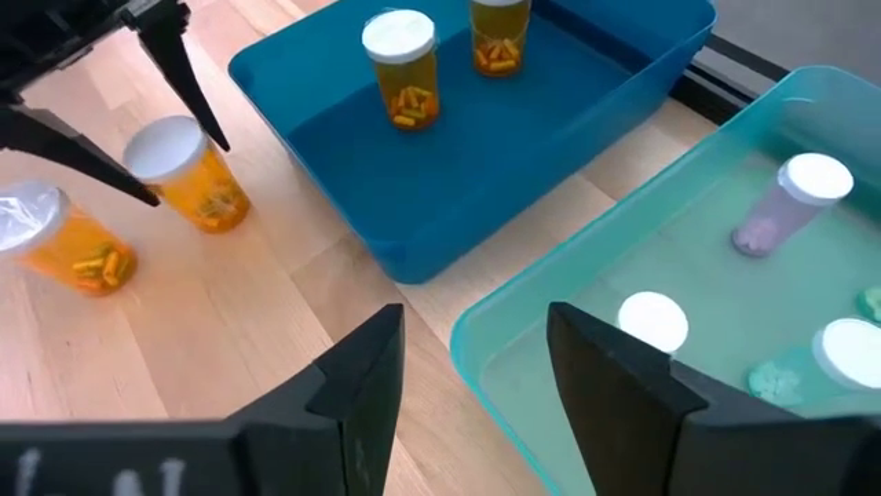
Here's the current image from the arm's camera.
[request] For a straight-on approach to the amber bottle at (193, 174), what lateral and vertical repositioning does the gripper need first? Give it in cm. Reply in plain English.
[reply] To aim the arm at the amber bottle at (193, 174), jog it 15.3 cm to the left and 0.5 cm up.
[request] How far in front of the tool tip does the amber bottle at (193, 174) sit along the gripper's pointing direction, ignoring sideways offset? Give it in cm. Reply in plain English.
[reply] Moving straight along its axis, the tool tip reaches the level of the amber bottle at (193, 174) after 16.0 cm.
